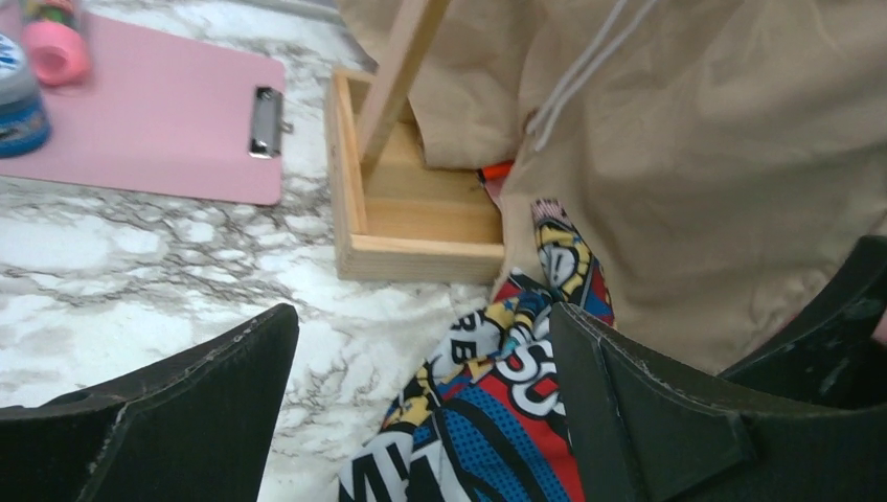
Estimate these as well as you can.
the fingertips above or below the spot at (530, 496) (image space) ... above
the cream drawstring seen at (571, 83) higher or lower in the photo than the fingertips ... higher
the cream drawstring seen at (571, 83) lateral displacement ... 4.9 inches to the right
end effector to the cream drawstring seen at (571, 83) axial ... 12.2 inches
